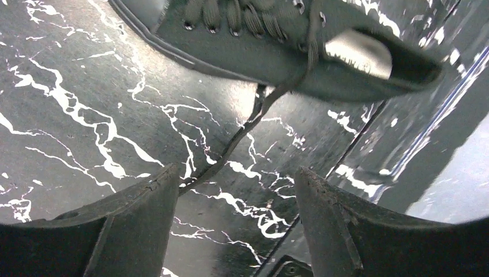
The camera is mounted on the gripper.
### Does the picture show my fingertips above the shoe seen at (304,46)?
No.

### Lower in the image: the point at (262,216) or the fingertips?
In the image, the point at (262,216) appears lower than the fingertips.

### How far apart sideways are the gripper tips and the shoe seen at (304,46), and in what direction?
4.6 centimeters right, more or less.

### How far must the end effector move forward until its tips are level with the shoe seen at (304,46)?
7.6 centimeters forward.

